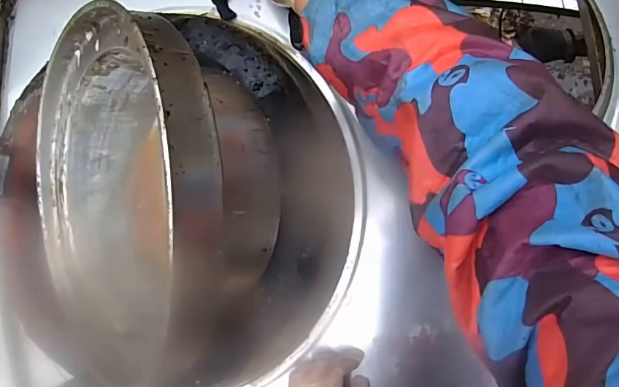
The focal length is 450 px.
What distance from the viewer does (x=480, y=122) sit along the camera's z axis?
0.213 m

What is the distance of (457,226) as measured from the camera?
0.193 meters

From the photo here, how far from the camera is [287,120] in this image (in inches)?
14.68

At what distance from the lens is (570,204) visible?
163 mm

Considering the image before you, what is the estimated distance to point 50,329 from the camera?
442mm

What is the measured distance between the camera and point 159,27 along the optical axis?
25.8cm

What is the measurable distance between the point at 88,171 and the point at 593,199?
1.459 ft

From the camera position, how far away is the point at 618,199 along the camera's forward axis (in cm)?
14.5

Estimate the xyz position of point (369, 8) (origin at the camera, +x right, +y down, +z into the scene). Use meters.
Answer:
(0.041, -0.129, 0.287)

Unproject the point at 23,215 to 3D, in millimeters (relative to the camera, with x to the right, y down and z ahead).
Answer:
(-314, 11, 420)

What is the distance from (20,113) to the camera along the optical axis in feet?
1.379

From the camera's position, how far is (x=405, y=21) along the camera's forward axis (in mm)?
270

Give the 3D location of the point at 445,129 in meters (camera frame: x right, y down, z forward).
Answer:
(0.070, -0.035, 0.225)
